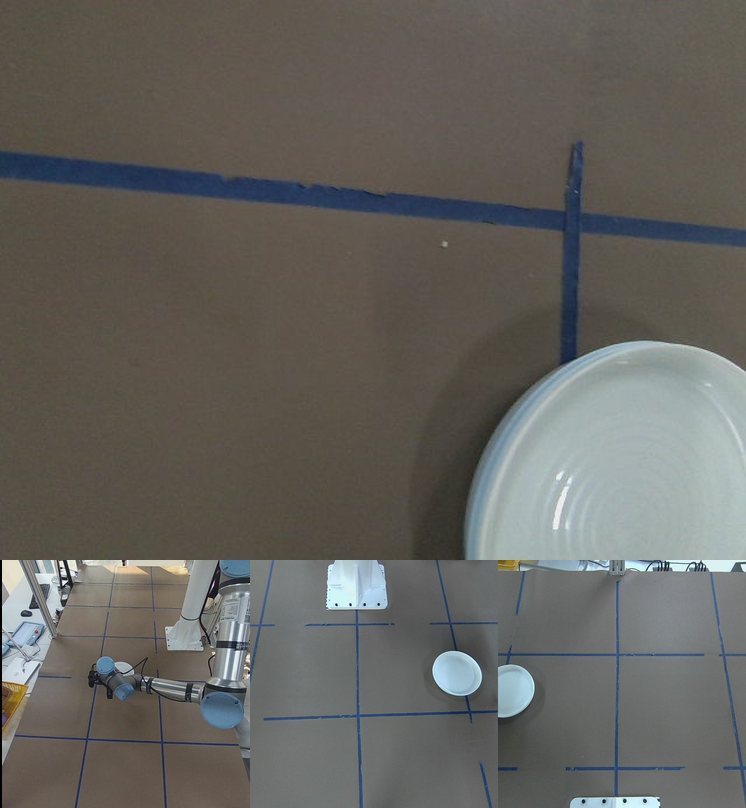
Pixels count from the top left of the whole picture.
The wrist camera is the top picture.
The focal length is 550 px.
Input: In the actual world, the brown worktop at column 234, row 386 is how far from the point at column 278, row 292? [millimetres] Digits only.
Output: 46
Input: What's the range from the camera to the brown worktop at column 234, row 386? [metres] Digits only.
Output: 0.242
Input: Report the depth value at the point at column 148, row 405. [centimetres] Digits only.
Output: 23.2
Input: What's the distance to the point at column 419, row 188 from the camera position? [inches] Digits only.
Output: 10.5
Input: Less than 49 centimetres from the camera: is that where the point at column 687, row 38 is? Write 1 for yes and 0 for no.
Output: 1
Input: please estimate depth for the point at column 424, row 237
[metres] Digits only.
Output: 0.267
